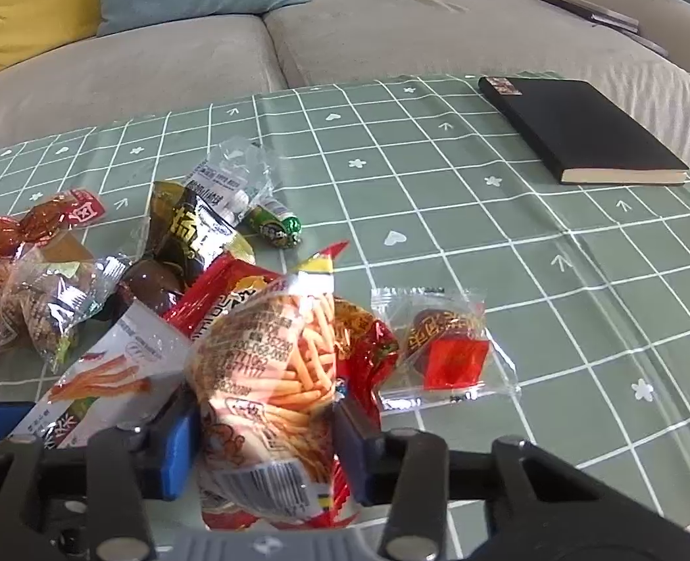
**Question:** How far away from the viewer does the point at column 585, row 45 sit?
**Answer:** 650mm

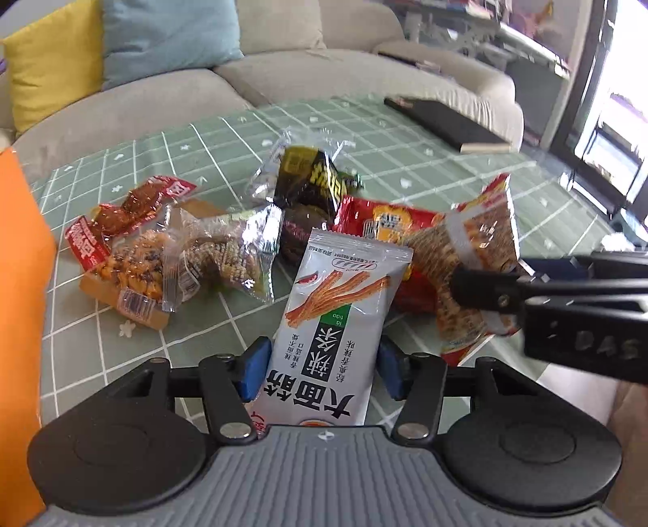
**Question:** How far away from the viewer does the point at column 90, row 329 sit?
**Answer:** 161mm

